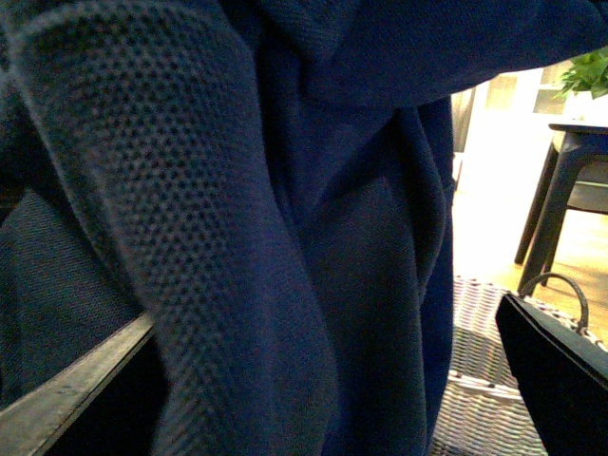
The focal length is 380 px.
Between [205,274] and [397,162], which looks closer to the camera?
[205,274]

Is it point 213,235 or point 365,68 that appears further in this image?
point 365,68

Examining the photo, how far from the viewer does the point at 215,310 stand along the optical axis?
63mm

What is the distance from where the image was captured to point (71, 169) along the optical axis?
2.50 inches

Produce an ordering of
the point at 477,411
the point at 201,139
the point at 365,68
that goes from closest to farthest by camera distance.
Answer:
the point at 201,139, the point at 365,68, the point at 477,411

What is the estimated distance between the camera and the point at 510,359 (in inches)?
3.71

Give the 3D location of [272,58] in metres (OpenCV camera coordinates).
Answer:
(-0.007, -0.037, 0.080)

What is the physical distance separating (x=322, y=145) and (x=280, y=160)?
0.047 feet

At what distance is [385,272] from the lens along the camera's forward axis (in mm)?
129

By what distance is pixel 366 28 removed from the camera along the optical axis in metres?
0.09

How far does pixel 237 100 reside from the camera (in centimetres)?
6.5

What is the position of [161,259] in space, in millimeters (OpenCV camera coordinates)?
(-23, 4, 60)

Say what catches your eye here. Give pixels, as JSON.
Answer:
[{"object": "wicker basket", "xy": [485, 380]}, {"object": "clothes", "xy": [285, 237]}, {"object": "dark table leg", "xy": [547, 208]}]

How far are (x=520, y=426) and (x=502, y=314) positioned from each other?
421mm

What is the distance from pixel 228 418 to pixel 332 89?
75mm

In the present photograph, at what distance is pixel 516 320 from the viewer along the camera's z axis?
93 millimetres

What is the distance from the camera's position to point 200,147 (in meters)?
0.06
